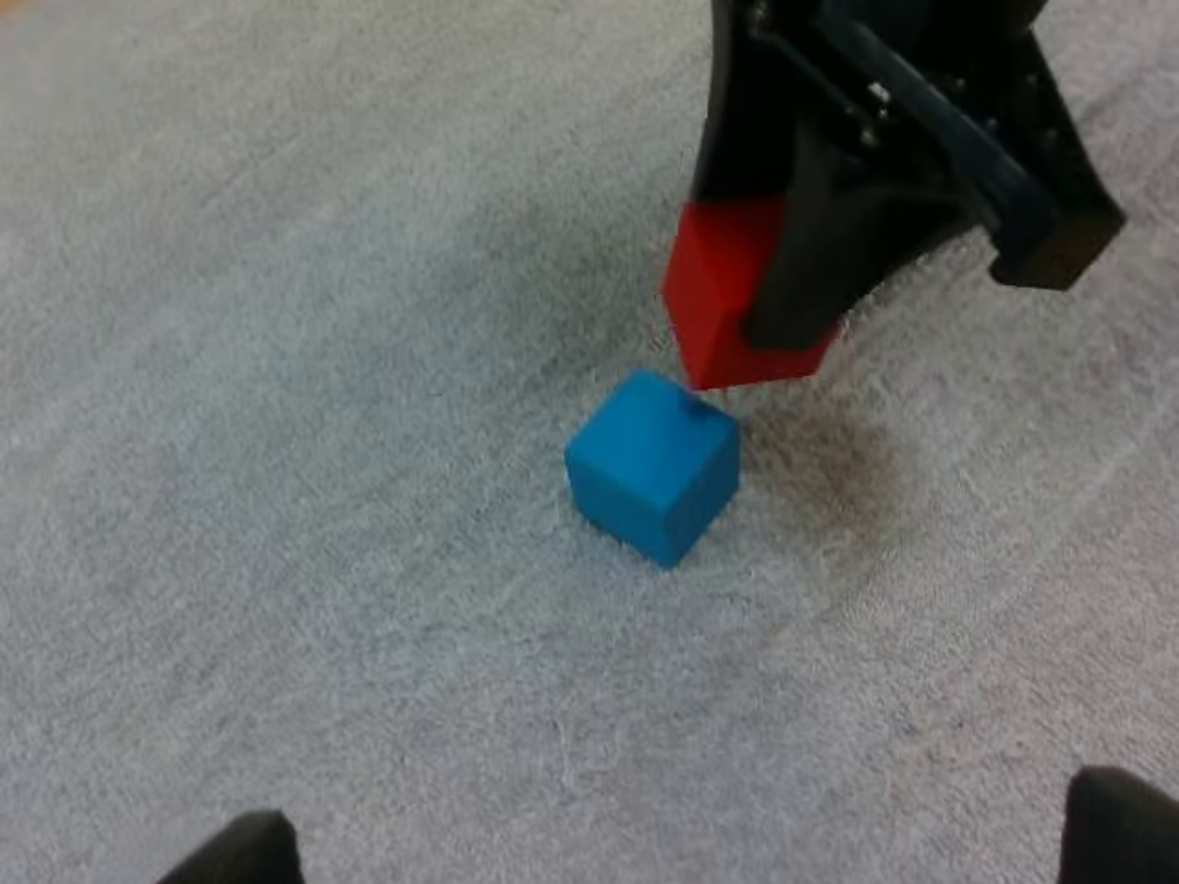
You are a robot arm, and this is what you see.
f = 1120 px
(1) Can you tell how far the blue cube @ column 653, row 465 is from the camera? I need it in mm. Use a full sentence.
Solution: The blue cube @ column 653, row 465 has a depth from the camera of 350 mm.
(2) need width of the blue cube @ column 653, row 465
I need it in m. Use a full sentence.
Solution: The span of the blue cube @ column 653, row 465 from edge to edge is 0.054 m.
